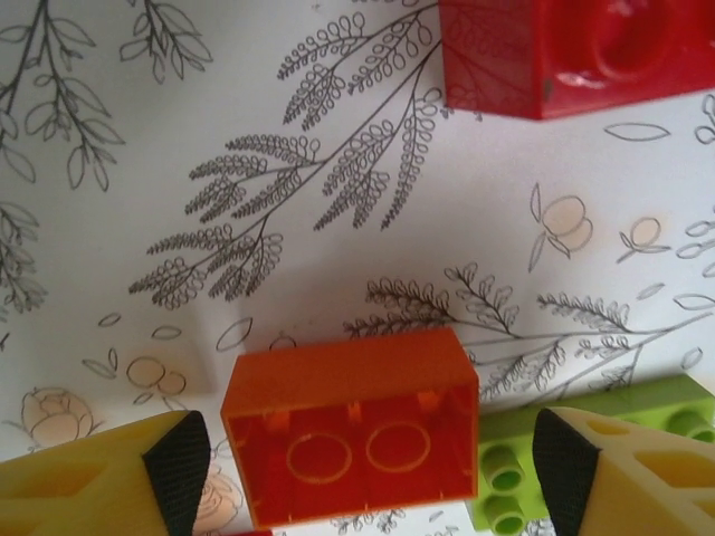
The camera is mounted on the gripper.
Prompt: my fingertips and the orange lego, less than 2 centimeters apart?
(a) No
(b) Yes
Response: (b)

